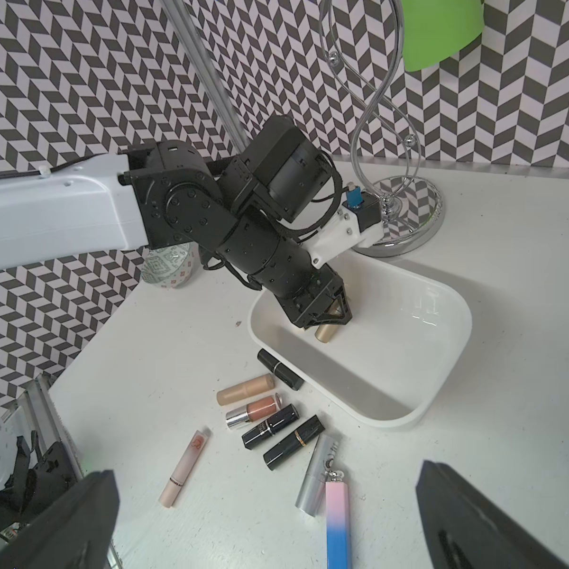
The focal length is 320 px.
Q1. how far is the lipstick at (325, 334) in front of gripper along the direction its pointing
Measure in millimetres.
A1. 296

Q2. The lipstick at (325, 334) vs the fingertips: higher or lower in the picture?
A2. higher

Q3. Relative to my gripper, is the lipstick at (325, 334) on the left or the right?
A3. right

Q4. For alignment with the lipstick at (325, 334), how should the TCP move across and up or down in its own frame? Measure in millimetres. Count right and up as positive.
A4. [103, -143]

